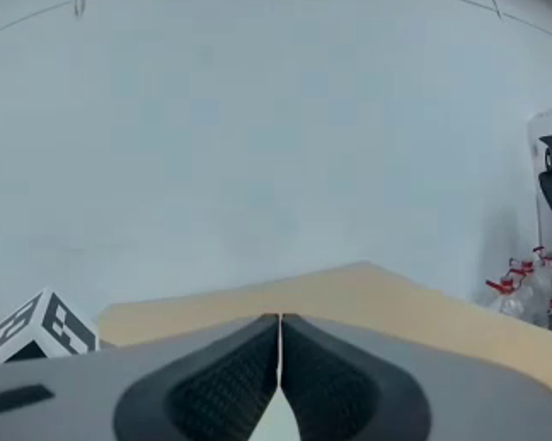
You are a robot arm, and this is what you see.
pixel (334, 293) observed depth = 0.780 meters
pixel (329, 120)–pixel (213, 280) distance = 0.805 meters
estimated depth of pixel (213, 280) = 0.988 meters
